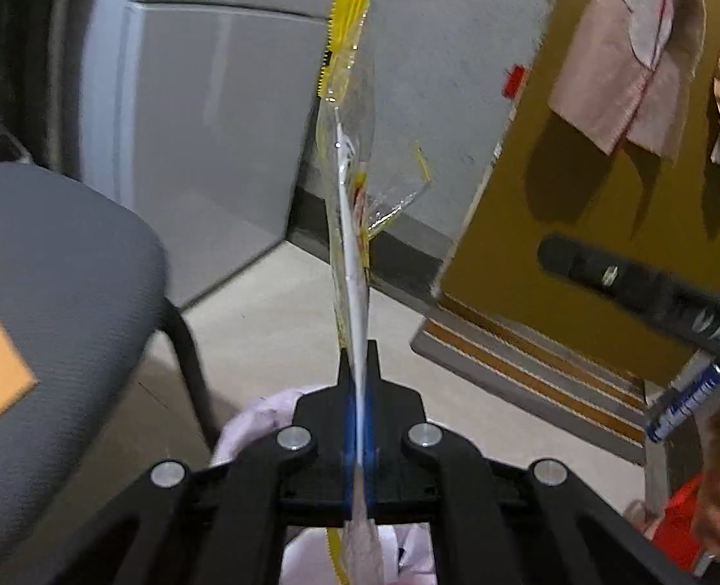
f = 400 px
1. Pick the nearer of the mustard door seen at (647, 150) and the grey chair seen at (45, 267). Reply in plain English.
The grey chair, it seems.
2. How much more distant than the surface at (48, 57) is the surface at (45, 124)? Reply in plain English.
The surface at (45, 124) is farther by 7.2cm.
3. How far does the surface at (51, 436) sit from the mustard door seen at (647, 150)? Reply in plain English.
~91.3cm
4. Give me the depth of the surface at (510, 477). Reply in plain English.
About 7.3cm from the camera.
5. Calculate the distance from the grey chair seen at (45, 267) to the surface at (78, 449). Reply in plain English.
That's roughly 11.7cm.
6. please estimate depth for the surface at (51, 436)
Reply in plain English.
Roughly 13.1cm from the viewpoint.
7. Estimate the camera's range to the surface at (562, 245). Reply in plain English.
Roughly 15.4cm.
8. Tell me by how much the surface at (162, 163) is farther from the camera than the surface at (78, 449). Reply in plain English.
About 39.4cm.
